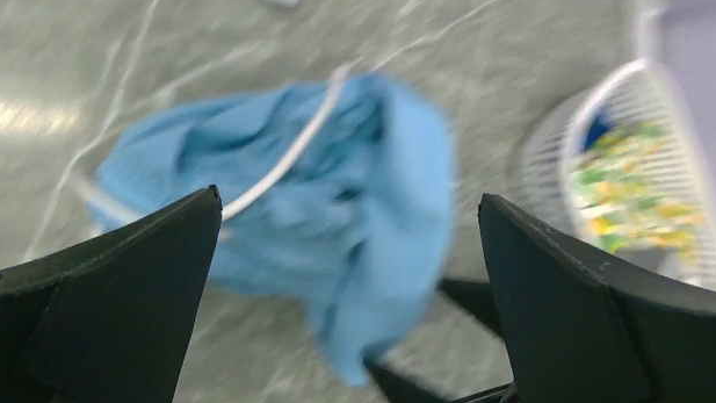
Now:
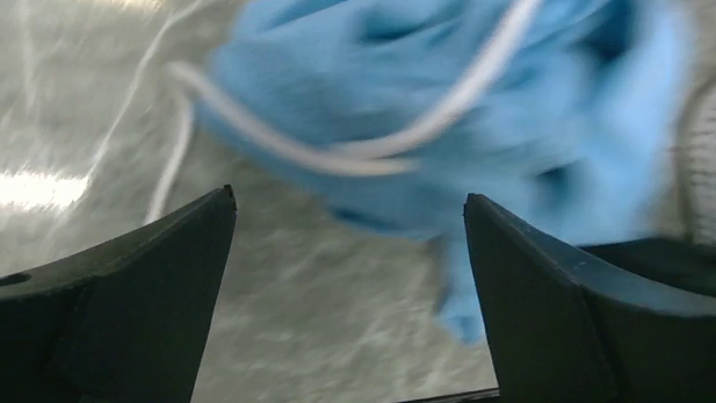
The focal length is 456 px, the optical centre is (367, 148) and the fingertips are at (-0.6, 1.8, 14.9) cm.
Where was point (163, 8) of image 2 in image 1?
[71, 145]
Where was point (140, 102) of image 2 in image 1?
[58, 218]
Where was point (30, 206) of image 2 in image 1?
out of view
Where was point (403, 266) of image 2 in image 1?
[292, 320]
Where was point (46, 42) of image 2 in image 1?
out of view
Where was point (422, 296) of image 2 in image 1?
[314, 344]
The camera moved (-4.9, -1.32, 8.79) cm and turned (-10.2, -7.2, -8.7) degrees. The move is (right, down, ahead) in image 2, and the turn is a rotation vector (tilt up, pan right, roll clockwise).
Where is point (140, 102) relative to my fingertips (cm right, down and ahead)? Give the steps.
Match in image 1: (58, 218)
Lens distortion: small
Without the rotation = (58, 218) rotated by (10.2, 7.2, 8.7) degrees = (135, 95)
Shift in y = 95 - 102 = -7 px, too small to triangulate
Depth by eye ≈ 21.3 cm
Right of the camera = (x - centre x) · depth / focal length = (140 - 367) · 21.3 / 456 = -10.6 cm
Down from the camera = (y - centre y) · depth / focal length = (102 - 148) · 21.3 / 456 = -2.1 cm
Offset = (right, down, depth) - fingertips = (-10.6, -2.1, 21.3) - (-0.6, 1.8, 14.9) = (-10.0, -3.9, 6.4) cm
If I closed now, would that point be between the fingertips? no
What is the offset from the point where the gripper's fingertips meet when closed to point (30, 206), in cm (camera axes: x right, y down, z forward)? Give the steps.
Match in image 1: out of view, so can't triangulate
Depth by eye ≈ 20.1 cm
Right of the camera ≈ -15.1 cm
Down from the camera ≈ 2.6 cm
Offset = (right, down, depth) - fingertips = (-15.1, 2.6, 20.1) - (-0.6, 1.8, 14.9) = (-14.5, 0.8, 5.2) cm
If I closed now, would that point be between the fingertips? no
